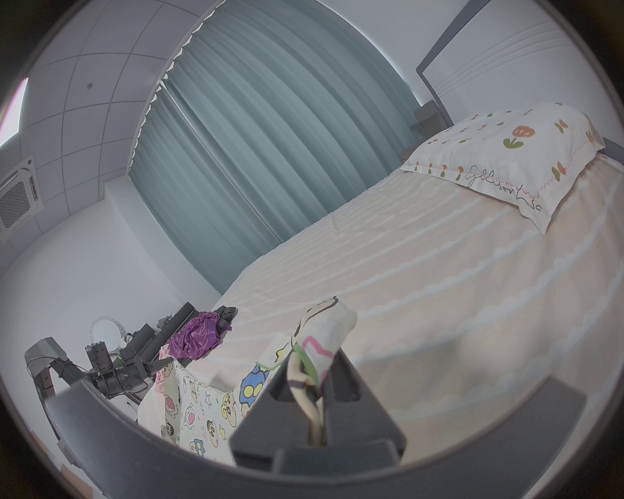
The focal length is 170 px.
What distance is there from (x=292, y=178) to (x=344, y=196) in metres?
0.460

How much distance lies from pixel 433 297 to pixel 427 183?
0.438m

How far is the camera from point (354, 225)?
2.019 feet

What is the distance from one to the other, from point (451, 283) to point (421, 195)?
0.346m

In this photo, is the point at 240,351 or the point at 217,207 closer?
the point at 240,351

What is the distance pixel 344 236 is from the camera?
1.960 feet

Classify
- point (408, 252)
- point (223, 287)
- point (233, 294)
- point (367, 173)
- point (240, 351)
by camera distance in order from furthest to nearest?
point (223, 287) > point (367, 173) > point (233, 294) > point (240, 351) > point (408, 252)

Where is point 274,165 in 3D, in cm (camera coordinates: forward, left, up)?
(131.2, 31.3, 70.6)

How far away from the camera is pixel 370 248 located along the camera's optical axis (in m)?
0.413

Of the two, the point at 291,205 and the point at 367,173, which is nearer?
the point at 367,173

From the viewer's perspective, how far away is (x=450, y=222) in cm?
27.1

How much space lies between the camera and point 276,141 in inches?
47.47

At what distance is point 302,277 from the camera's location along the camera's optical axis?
548mm

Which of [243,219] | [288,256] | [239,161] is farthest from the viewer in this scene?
[243,219]

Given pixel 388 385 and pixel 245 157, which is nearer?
pixel 388 385

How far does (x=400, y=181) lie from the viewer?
0.657m

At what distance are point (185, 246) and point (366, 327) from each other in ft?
8.849

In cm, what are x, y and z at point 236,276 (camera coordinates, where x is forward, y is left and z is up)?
(209.4, 99.1, -35.4)

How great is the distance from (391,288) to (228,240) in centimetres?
190.4

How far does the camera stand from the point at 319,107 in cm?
101.6

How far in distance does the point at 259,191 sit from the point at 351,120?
3.197 ft

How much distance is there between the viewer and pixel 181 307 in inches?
79.52

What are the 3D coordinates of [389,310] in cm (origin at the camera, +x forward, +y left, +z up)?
(23.0, -11.6, -9.1)
